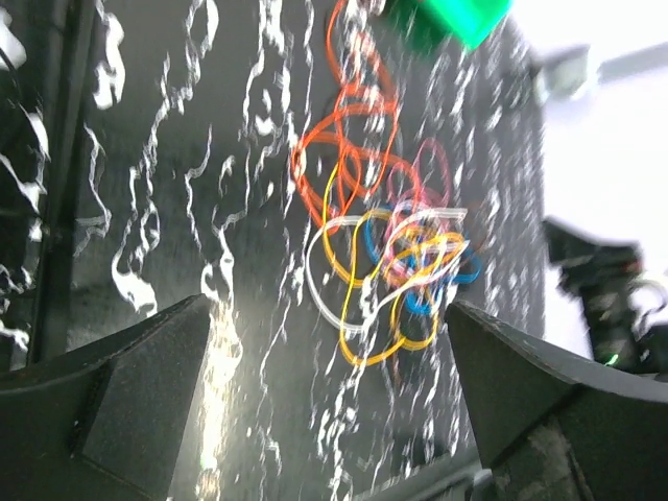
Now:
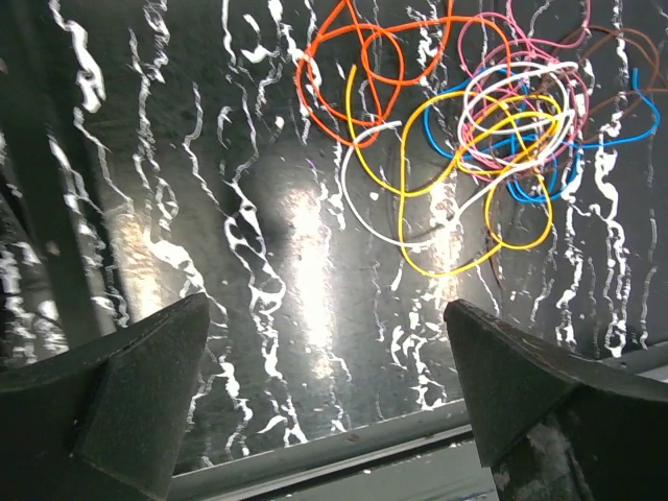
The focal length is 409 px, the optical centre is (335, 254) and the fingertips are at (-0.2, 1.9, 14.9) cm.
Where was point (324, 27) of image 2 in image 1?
[317, 128]
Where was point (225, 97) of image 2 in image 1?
[232, 151]
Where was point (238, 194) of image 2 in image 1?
[222, 244]
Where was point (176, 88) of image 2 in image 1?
[193, 124]
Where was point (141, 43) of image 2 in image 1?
[173, 67]
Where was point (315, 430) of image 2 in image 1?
out of view
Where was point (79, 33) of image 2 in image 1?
[116, 30]
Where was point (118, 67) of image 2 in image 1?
[144, 76]
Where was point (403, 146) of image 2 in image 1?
[354, 240]
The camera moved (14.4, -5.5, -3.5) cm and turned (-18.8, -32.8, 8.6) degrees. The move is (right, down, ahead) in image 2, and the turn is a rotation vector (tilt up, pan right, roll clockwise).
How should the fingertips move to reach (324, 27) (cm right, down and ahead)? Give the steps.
Same point in image 1: (317, 128)
Lens distortion: small
Without the rotation = (317, 128) rotated by (18.8, 32.8, -8.6) degrees = (557, -98)
Parallax in x = 557 - 324 = 233 px
Pixels from centre = 557 - 335 = 222 px
Depth = (focal length * move right - pixels from centre * move ahead) / parallax = (409 * 14.4 - 222 * (-3.5)) / 233 = (5889.6 - (-777)) / 233 = 6666.6 / 233 = 28.6 cm
Right of the camera ≈ -0.8 cm
Down from the camera ≈ -16.1 cm
From the fingertips = (right, down, depth) - fingertips = (-0.8, -16.1, 28.6) - (-0.2, 1.9, 14.9) = (-0.6, -18.0, 13.7) cm
If I closed now, would that point be between the fingertips? no
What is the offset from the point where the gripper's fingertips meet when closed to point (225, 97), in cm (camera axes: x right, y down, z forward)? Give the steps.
Same point in image 1: (232, 151)
Lens distortion: small
Without the rotation = (232, 151) rotated by (18.8, 32.8, -8.6) degrees = (448, -15)
Parallax in x = 448 - 225 = 223 px
Pixels from centre = 448 - 335 = 113 px
Depth = (focal length * move right - pixels from centre * move ahead) / parallax = (409 * 14.4 - 113 * (-3.5)) / 223 = (5889.6 - (-395.5)) / 223 = 6285.1 / 223 = 28.2 cm
Right of the camera = (x - centre x) * depth / focal length = (225 - 335) * 28.2 / 409 = -7.6 cm
Down from the camera = (y - centre y) * depth / focal length = (97 - 254) * 28.2 / 409 = -10.8 cm
From the fingertips = (right, down, depth) - fingertips = (-7.6, -10.8, 28.2) - (-0.2, 1.9, 14.9) = (-7.4, -12.7, 13.3) cm
If I closed now, would that point be between the fingertips? no
